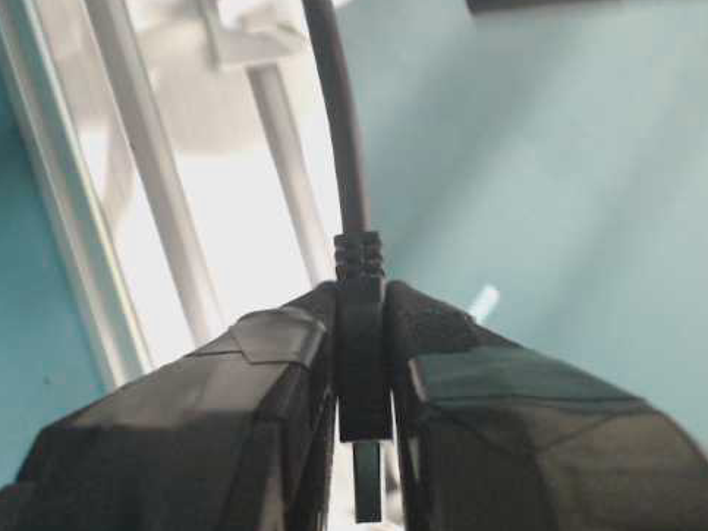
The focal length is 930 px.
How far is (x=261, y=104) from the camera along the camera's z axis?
19.9cm

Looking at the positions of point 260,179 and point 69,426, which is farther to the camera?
point 260,179

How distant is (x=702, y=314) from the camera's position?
1.061ft

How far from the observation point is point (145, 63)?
184 mm

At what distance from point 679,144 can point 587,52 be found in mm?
52

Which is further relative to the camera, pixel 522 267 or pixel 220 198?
pixel 522 267

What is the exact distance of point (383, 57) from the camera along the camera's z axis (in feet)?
0.827

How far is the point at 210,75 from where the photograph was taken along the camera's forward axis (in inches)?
7.53

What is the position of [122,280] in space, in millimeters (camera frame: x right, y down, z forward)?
(-45, 3, 182)

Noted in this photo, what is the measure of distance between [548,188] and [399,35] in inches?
2.69

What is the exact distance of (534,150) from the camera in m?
0.282

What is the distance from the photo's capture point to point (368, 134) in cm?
24.8

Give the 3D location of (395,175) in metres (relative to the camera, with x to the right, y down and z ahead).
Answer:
(0.011, -0.024, 0.253)

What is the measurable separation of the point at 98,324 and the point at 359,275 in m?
0.075

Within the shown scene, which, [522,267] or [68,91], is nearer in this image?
[68,91]

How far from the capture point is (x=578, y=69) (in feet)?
0.965

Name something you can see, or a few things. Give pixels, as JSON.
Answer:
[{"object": "USB cable", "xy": [340, 134]}]

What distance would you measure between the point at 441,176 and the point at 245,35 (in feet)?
0.292
